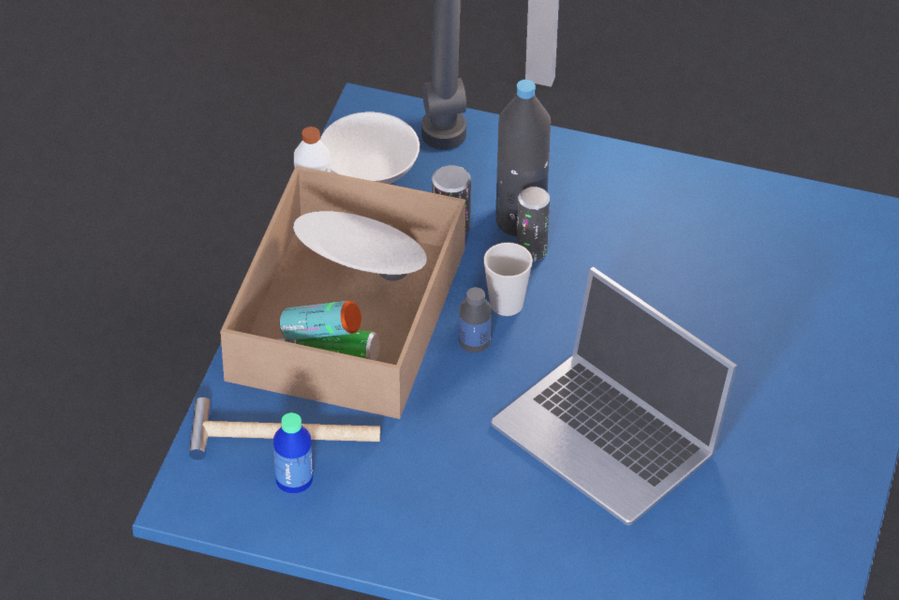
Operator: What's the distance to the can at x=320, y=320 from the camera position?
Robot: 4.44m
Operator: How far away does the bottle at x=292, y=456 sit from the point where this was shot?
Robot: 4.31m
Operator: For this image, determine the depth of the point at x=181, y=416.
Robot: 5.34m
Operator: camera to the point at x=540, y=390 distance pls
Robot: 4.52m
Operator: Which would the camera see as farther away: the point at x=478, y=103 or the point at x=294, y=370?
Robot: the point at x=478, y=103
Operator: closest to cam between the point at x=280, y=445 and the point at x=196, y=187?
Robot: the point at x=280, y=445
